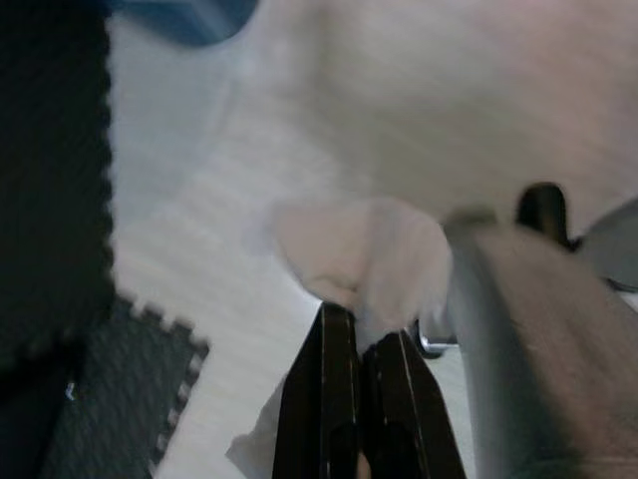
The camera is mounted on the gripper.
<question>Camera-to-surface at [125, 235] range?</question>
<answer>approx. 654mm</answer>
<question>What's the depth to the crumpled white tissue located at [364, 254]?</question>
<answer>approx. 109mm</answer>
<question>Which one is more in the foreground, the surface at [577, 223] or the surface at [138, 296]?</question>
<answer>the surface at [577, 223]</answer>
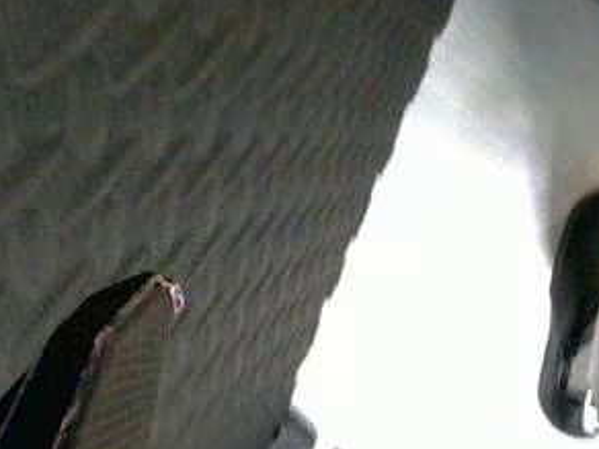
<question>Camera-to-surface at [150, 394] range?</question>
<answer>approx. 103mm</answer>
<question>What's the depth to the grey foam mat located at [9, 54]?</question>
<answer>approx. 156mm</answer>
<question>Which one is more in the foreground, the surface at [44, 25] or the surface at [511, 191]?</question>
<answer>the surface at [44, 25]</answer>
